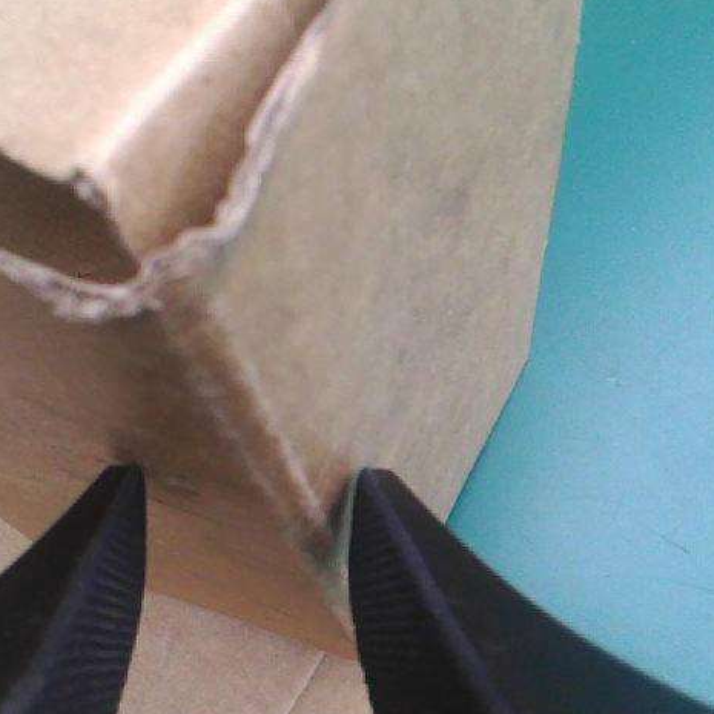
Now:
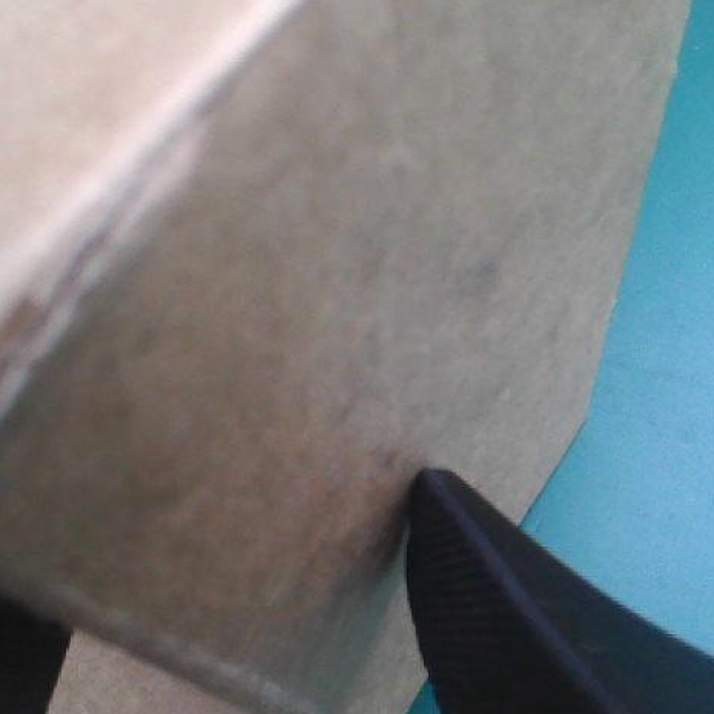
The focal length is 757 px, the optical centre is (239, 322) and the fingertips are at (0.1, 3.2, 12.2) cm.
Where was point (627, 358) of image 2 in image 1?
[559, 299]
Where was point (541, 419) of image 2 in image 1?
[497, 347]
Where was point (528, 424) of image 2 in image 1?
[489, 349]
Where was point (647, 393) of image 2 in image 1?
[577, 333]
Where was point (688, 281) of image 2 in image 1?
[601, 233]
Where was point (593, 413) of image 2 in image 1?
[535, 351]
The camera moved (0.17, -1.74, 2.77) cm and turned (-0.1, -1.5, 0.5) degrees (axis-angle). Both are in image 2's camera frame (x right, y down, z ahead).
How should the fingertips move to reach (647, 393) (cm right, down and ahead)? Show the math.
In image 1: (577, 333)
Lens distortion: small
Corrected for the turn = (577, 333) rotated by (0.1, 1.5, -0.5) degrees = (601, 329)
Shift in y = 329 - 393 = -64 px
Pixels from centre = 329 - 322 = 7 px
Depth = (focal length · move down - pixels from centre · move ahead) / shift = (757 · (-1.74) - 7 · 2.77) / (-64) = (-1317.18 - 19.39) / (-64) = -1336.57 / (-64) = 20.9 cm
Right of the camera ≈ 11.1 cm
Down from the camera ≈ 2.0 cm
From the fingertips = (right, down, depth) - fingertips = (11.1, 2.0, 20.9) - (0.1, 3.2, 12.2) = (11.0, -1.2, 8.7) cm
Would closing now pinch that exact spot? no
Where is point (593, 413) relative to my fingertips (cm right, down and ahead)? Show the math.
In image 1: (535, 351)
Lens distortion: small
Corrected for the turn = (535, 351) rotated by (0.1, 1.5, -0.5) degrees = (558, 347)
Shift in y = 347 - 413 = -66 px
Pixels from centre = 347 - 322 = 25 px
Depth = (focal length · move down - pixels from centre · move ahead) / shift = (757 · (-1.74) - 25 · 2.77) / (-66) = (-1317.18 - 69.25) / (-66) = -1386.43 / (-66) = 21.0 cm
Right of the camera = (x - centre x) · depth / focal length = (593 - 239) · 21.0 / 757 = 9.8 cm
Down from the camera = (y - centre y) · depth / focal length = (413 - 322) · 21.0 / 757 = 2.5 cm
From the fingertips = (right, down, depth) - fingertips = (9.8, 2.5, 21.0) - (0.1, 3.2, 12.2) = (9.7, -0.7, 8.8) cm
Would closing now pinch that exact spot? no
